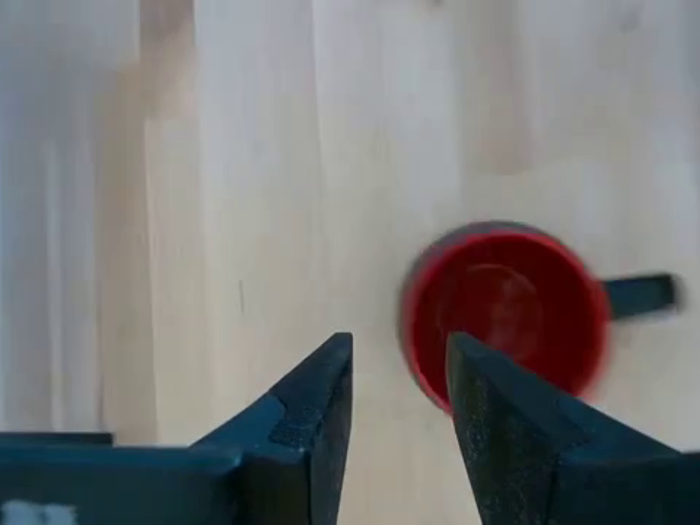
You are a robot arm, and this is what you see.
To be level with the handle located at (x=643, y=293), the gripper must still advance 16.7 centimetres.
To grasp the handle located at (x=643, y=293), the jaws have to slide right.
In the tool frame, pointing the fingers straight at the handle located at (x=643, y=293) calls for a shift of 16.6 centimetres right and 5.7 centimetres down.
